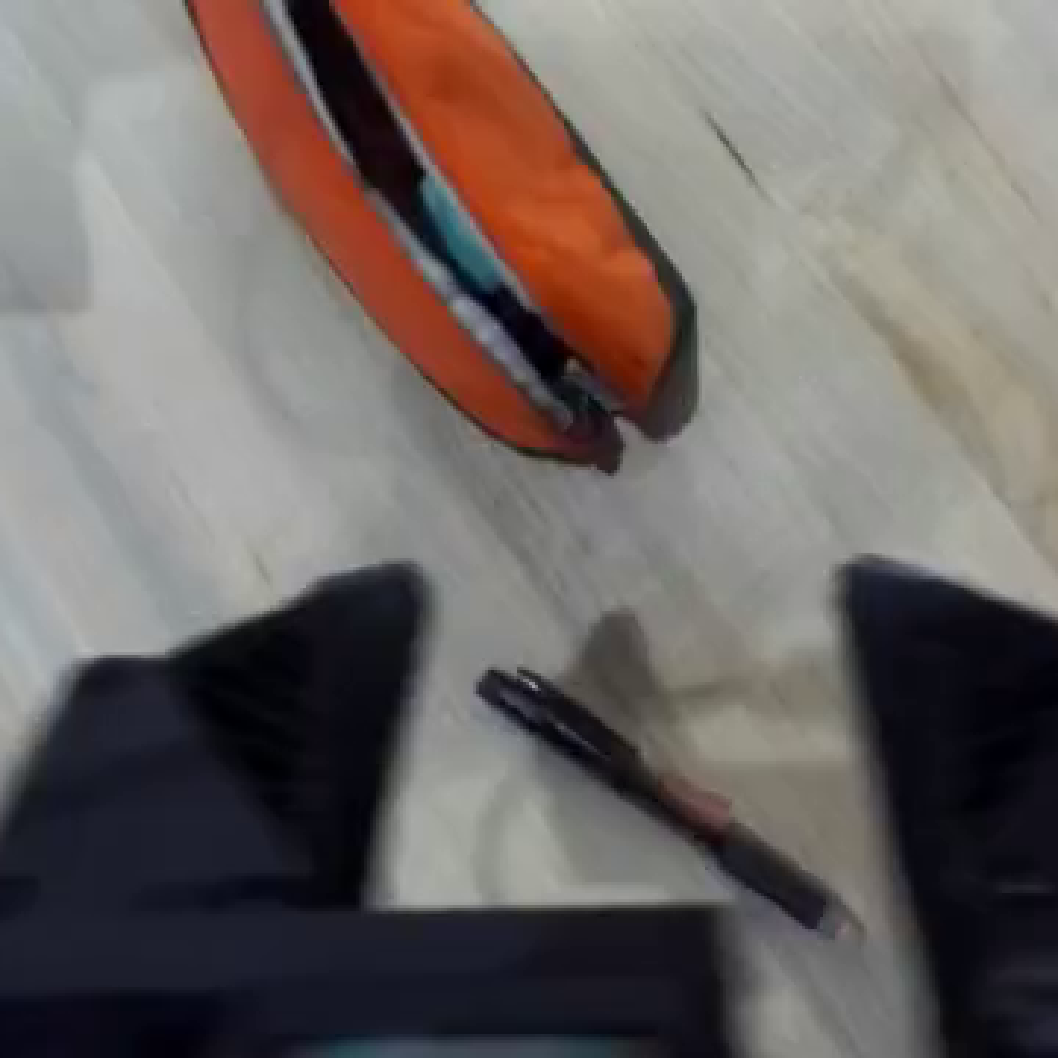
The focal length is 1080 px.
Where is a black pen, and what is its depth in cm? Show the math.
Position in the image: (515, 692)
Edge pixels: (490, 671), (857, 930)
Apparent size = √((857 − 490)² + (930 − 671)²) = 449 px
True size ≈ 13.8 cm
Distance = focal length × true size ÷ apparent size = 1080 × 13.8 ÷ 449 = 33.2 cm
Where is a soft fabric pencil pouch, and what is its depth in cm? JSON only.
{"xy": [439, 177], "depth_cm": 27.4}
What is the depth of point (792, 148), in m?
0.348
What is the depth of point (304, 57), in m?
0.276
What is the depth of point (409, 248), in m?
0.289
